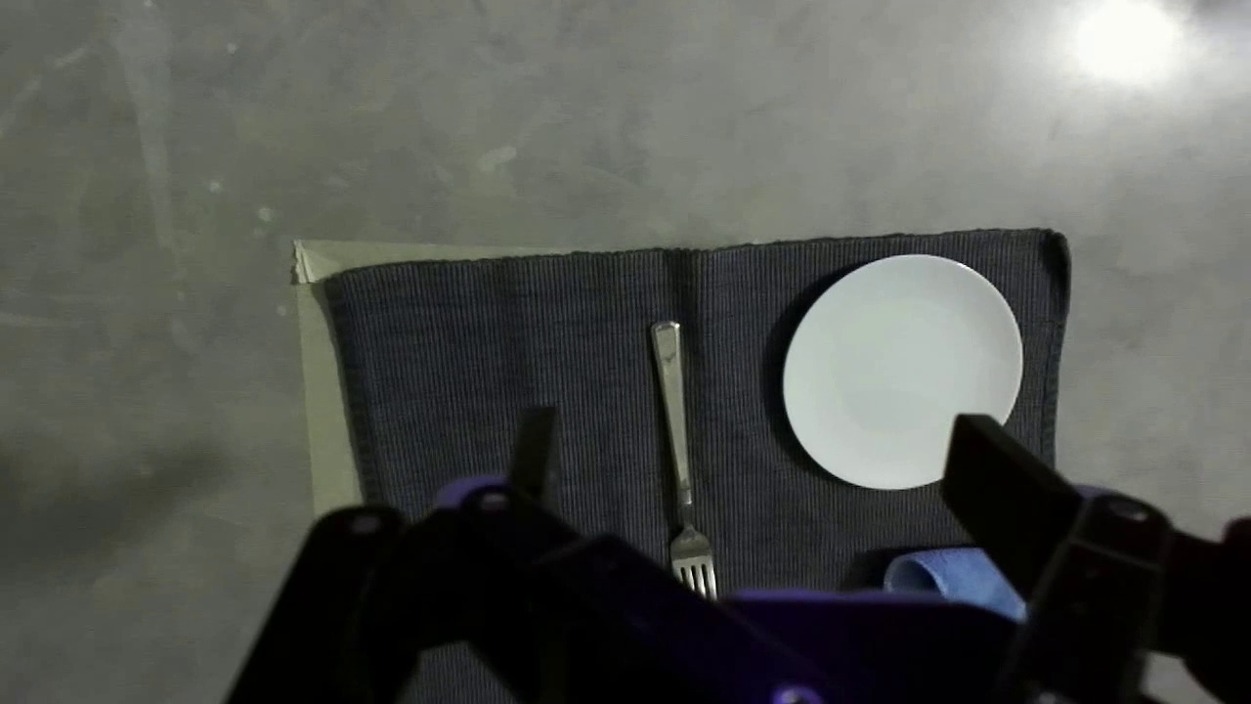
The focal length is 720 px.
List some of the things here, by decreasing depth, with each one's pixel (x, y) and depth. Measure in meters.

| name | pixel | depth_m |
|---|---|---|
| silver fork | [691, 559] | 0.431 |
| beige cardboard sheet | [334, 474] | 0.426 |
| white plate | [878, 373] | 0.417 |
| dark gray placemat | [442, 363] | 0.410 |
| blue cloth | [967, 575] | 0.405 |

